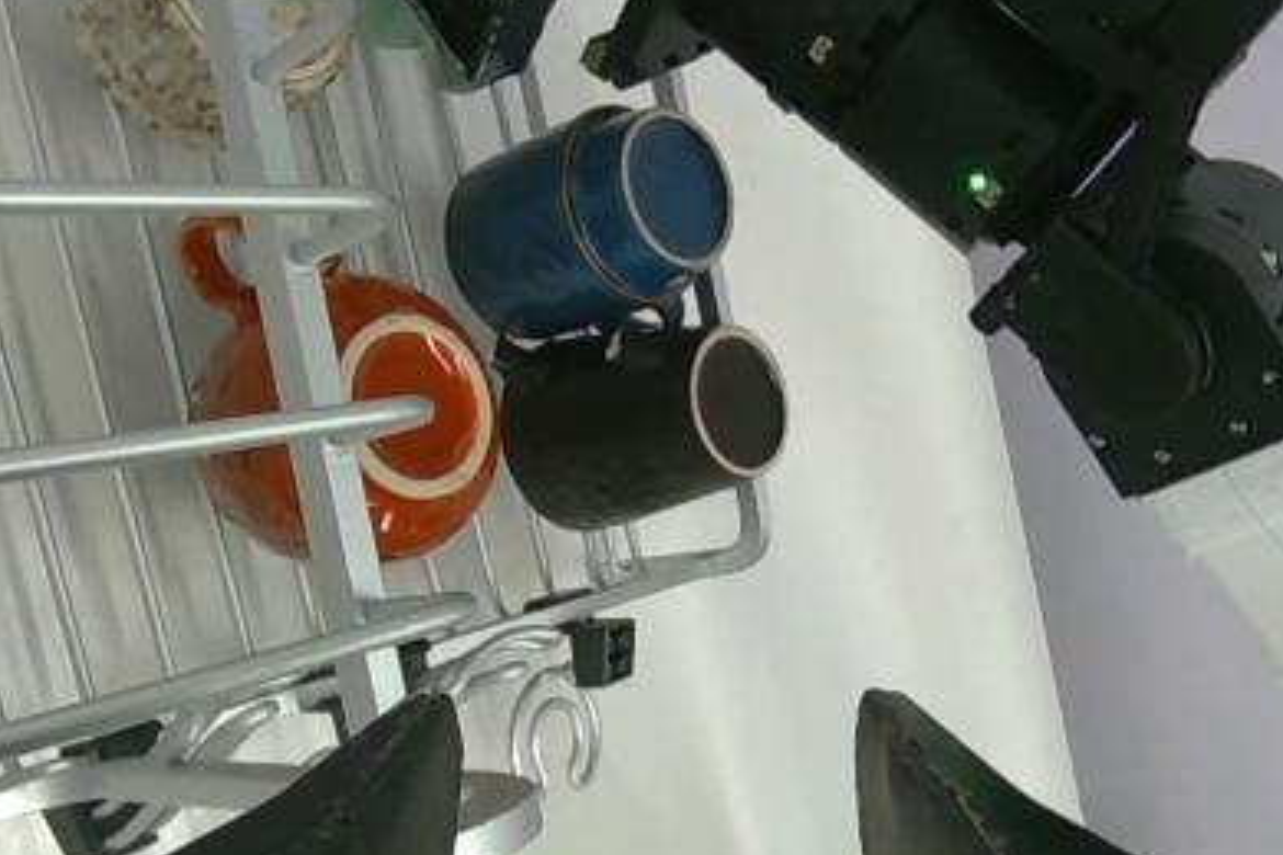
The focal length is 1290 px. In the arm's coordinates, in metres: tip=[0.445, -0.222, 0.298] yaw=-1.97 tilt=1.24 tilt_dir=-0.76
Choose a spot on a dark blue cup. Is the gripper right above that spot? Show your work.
Dark blue cup: pixel (587, 221)
Where the gripper would land: (24, 781)
Error right in the image ~ 0.135 m
Error up in the image ~ 0.171 m
Image right, in the arm's axes = (cos(yaw), sin(yaw)) = (cos(-1.97), sin(-1.97)) = (-0.389, -0.921)
Image up, in the arm's axes = (-sin(yaw), cos(yaw)) = (0.921, -0.389)
Move = error right * image right + error up * image up = 0.135 * (-0.389, -0.921) + 0.171 * (0.921, -0.389) = (0.105, -0.191) m
Goal = tip + move = (0.445, -0.222) + (0.105, -0.191) = (0.550, -0.413) m
Length of the move = sqrt(0.105**2 + (-0.191)**2) = 0.218 m
Lined up (within 0.02 m)? 0.218 >= 0.02, so no
